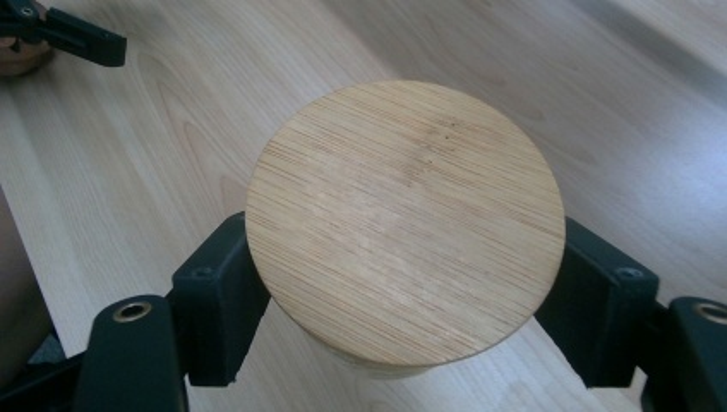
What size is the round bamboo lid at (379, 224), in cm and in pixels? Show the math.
Physical size ≈ 6.5 cm
Edges: (247, 224), (563, 224)
Size in pixels = 563 − 247 = 316 px
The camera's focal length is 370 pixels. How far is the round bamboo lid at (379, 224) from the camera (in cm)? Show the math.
Depth = focal length × physical size ÷ size in pixels = 370 × 6.5 ÷ 316 = 7.6 cm
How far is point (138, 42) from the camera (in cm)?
35.2
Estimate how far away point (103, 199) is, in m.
0.30
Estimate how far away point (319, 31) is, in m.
0.36
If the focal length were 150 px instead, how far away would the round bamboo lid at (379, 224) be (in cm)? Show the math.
Depth = focal length × physical size ÷ size in pixels = 150 × 6.5 ÷ 316 = 3.1 cm
